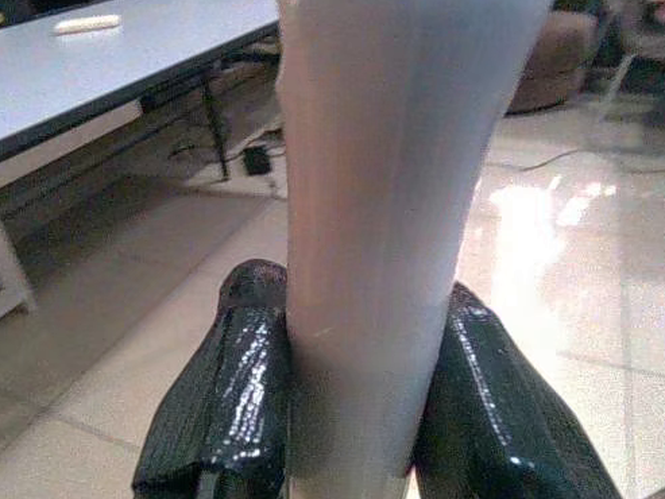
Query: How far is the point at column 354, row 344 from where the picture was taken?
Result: approx. 66 millimetres
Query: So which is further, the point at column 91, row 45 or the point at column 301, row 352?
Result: the point at column 91, row 45
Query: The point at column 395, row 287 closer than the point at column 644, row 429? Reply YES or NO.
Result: YES
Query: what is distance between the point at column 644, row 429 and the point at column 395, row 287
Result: approx. 1092 millimetres
